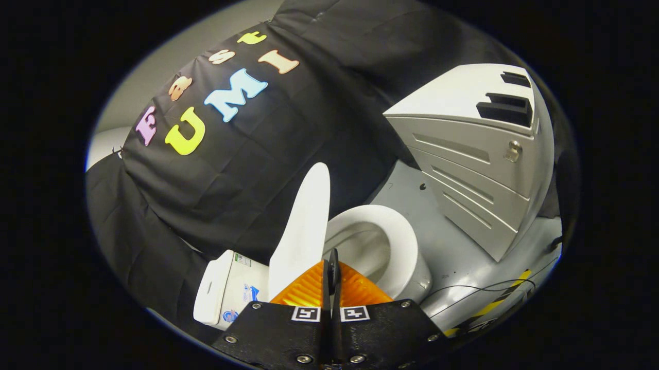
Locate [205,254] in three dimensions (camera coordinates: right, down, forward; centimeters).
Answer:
(-91.4, 50.2, 84.4)

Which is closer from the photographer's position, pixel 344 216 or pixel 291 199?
pixel 344 216

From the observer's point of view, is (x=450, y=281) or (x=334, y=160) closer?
(x=450, y=281)

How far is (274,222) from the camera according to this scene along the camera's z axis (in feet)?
3.45

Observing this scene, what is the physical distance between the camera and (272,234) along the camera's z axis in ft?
3.49

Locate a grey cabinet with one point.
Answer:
(478, 159)

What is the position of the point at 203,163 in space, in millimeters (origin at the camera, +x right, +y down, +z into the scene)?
(-839, -211, 817)

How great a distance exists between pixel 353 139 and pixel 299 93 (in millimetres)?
510

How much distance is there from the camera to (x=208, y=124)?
0.76m

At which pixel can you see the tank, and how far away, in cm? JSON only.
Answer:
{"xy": [226, 290], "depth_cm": 28.6}

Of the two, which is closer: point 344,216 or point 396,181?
point 344,216

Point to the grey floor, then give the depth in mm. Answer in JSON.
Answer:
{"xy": [453, 256], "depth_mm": 497}

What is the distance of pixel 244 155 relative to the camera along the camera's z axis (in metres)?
0.89

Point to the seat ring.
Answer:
(396, 241)

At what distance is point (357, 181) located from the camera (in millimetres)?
1180

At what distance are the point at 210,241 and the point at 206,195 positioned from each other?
1.240ft

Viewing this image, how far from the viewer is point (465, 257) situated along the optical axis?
45.3 centimetres

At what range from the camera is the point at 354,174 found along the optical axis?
3.805 ft

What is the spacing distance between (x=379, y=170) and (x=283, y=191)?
72.1cm

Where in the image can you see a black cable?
[478,289]

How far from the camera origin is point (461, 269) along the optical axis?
1.419ft

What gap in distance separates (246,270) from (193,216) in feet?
2.69
